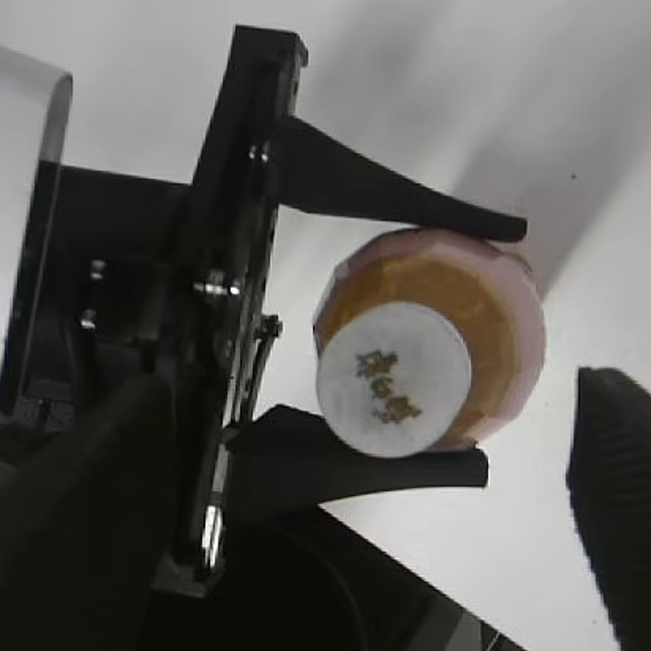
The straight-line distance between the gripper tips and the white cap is 3cm.
